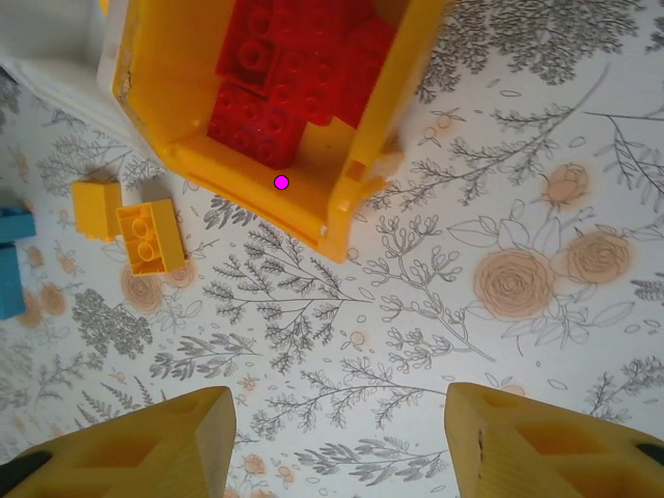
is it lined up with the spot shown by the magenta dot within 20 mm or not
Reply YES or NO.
NO.

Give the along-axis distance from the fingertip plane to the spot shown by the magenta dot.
142 mm.

